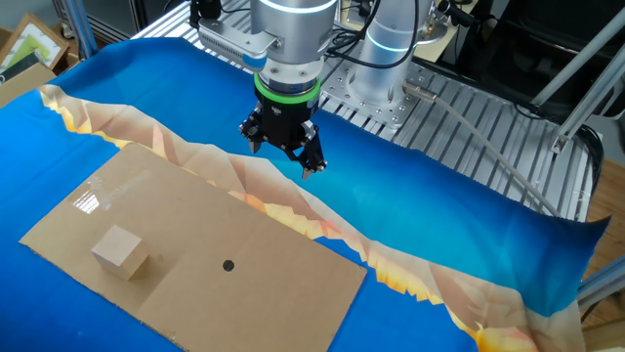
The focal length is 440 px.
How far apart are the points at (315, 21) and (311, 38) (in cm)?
2.2
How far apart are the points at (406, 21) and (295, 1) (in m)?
0.562
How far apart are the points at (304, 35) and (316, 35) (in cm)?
1.7
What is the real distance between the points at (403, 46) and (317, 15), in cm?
57.5
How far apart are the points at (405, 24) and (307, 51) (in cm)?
52.5
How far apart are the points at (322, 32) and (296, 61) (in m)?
0.045
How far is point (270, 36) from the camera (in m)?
0.505
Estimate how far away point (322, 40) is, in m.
0.522
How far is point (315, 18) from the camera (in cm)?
48.7
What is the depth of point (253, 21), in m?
0.515
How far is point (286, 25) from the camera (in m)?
0.487
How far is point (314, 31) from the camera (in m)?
0.501
